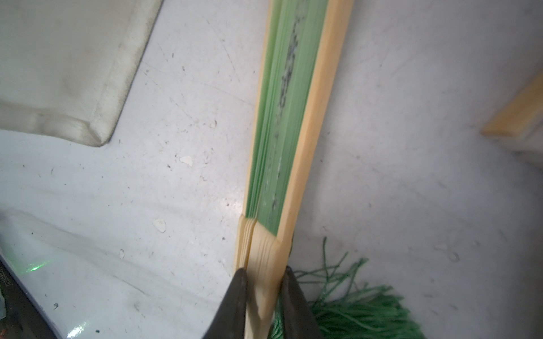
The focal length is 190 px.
(1) I'm trying to figure out if the spot at pixel (190, 258) or the spot at pixel (432, 43) is closer to the camera. Which?
Solution: spot at pixel (432, 43)
(2) I need to know which of the spot at pixel (329, 297) and the spot at pixel (157, 192) is farther from the camera.
Solution: spot at pixel (157, 192)
(3) In this picture, how far from the camera is the spot at pixel (459, 228) in centimeters?
Solution: 7.0
(4) Estimate the distance between the camera and the spot at pixel (439, 52). Answer in centimeters.
Solution: 6.7
(5) What depth would a depth sensor at the camera report for the spot at pixel (253, 154) in centimeters?
Solution: 8.6
